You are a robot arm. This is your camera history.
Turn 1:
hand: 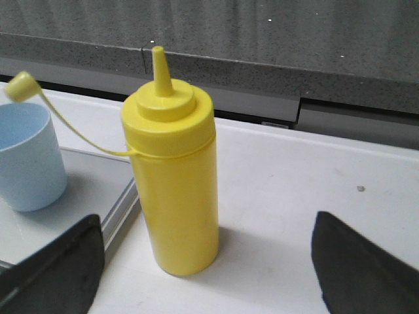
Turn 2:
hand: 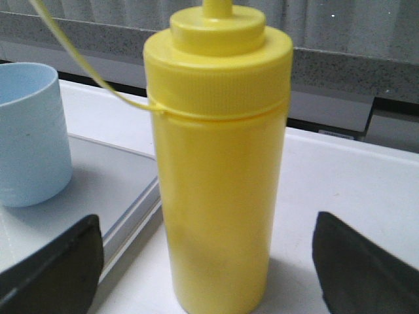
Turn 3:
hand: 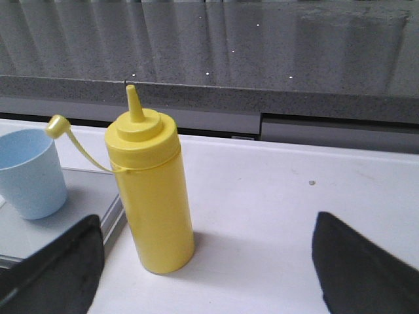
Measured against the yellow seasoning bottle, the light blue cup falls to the left in the image.
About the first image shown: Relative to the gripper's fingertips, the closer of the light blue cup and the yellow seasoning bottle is the yellow seasoning bottle.
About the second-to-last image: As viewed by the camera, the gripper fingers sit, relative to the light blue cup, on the right.
